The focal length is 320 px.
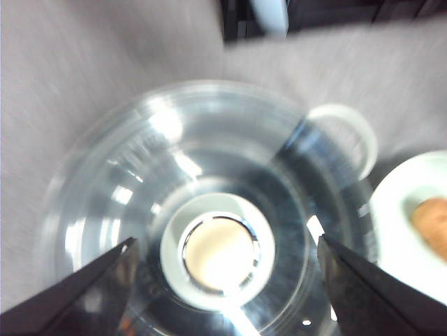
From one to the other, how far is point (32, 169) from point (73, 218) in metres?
0.176

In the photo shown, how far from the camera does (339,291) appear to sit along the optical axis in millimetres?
105

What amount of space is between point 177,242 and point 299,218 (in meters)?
0.182

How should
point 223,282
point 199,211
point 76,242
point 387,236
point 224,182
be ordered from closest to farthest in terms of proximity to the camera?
point 223,282, point 199,211, point 76,242, point 224,182, point 387,236

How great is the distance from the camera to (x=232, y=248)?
0.172m

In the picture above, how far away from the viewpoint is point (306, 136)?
0.245 metres

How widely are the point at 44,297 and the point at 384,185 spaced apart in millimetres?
382

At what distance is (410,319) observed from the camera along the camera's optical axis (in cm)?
7.2

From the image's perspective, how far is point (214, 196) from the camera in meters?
0.201

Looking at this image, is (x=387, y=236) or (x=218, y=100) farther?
(x=387, y=236)

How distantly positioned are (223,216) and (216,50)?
28.6 centimetres

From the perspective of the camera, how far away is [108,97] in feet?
1.258

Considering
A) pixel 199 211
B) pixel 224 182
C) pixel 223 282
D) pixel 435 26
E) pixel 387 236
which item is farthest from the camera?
pixel 435 26

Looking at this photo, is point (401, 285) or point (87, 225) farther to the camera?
point (87, 225)

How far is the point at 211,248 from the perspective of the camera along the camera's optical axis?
0.562ft

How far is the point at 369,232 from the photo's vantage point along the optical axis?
238mm

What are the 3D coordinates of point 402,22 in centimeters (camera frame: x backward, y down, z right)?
(-42.5, -19.4, 22.7)

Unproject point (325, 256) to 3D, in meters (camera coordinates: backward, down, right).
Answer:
(-0.116, 0.032, 0.034)

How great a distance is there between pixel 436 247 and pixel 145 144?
33.0cm

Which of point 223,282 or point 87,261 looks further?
point 87,261

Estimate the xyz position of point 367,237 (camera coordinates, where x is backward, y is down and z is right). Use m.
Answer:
(-0.238, 0.052, 0.101)

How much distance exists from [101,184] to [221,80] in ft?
0.700

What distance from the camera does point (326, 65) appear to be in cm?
40.9
